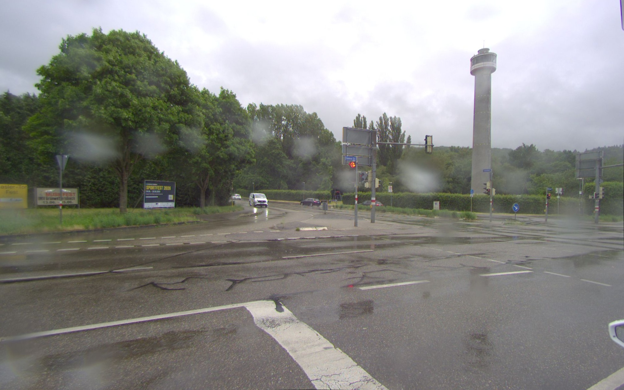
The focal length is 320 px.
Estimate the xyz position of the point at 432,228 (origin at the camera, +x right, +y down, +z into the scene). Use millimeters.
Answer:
(6032, 1555, 16311)

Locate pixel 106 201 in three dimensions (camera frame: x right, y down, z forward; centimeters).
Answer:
(-2462, 51, 3785)

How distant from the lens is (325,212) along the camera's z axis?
2685cm

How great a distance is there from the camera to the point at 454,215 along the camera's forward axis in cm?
2984

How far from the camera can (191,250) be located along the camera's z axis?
1099 inches

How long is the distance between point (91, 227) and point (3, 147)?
1203 inches

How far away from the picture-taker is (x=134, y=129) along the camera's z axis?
18.1 m

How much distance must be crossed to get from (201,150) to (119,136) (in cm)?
694

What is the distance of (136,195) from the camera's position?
3916 centimetres

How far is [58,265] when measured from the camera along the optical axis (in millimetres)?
13206

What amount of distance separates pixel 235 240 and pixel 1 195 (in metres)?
15.8

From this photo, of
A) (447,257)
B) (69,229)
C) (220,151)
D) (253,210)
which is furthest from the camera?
(253,210)

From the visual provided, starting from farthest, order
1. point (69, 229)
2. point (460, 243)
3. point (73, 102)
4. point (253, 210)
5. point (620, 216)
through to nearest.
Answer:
point (620, 216), point (253, 210), point (73, 102), point (69, 229), point (460, 243)

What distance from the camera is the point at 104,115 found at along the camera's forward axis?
1725 cm

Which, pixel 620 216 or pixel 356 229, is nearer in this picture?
pixel 356 229

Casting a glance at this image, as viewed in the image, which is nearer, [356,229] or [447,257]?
[447,257]

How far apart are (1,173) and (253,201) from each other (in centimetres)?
2758

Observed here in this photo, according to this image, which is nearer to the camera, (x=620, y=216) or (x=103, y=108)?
(x=103, y=108)

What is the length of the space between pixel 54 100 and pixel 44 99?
2.12 ft

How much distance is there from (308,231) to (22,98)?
42.6 m

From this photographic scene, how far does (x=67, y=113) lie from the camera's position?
18.0 meters

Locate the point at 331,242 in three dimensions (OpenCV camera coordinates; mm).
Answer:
(598, 1485, 10971)

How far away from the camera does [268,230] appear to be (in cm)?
1385
